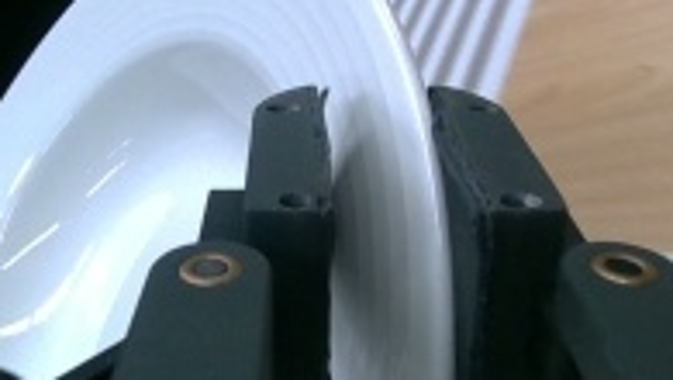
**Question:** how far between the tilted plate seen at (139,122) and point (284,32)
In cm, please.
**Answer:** about 7.9 centimeters

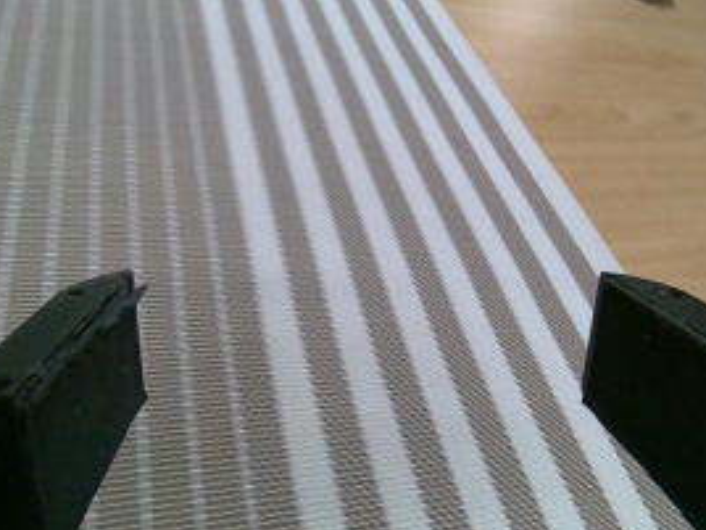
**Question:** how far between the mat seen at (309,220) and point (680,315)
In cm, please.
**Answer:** about 14.4 centimeters

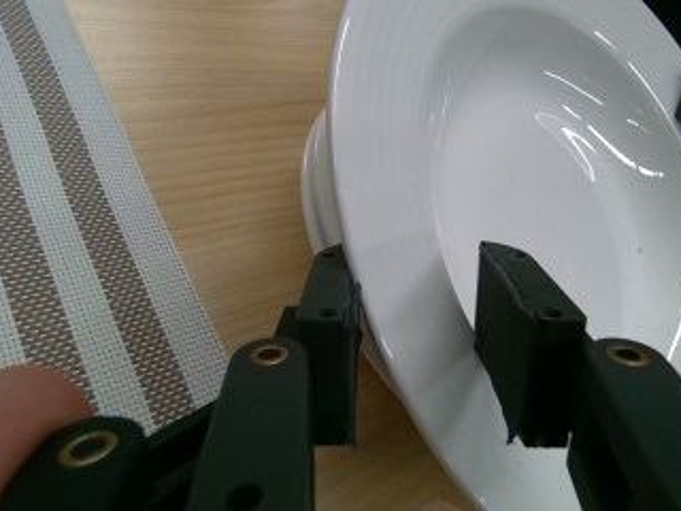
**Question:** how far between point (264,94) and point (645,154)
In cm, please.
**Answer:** about 17.9 centimeters

